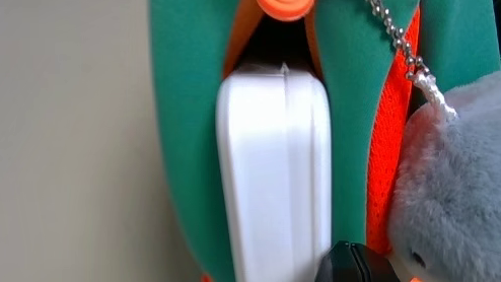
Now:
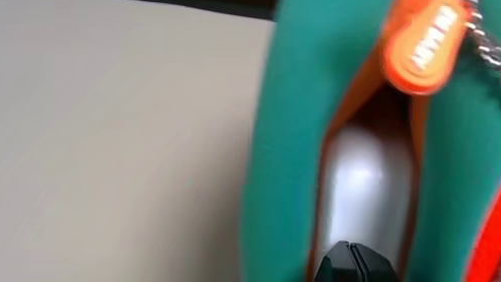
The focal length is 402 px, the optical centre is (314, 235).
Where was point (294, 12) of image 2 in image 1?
out of view
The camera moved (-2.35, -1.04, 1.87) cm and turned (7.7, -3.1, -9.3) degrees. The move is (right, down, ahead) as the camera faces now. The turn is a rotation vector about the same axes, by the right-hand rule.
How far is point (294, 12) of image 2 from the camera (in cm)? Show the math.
Match in image 1: out of view, so can't triangulate
Depth ≈ 10.8 cm
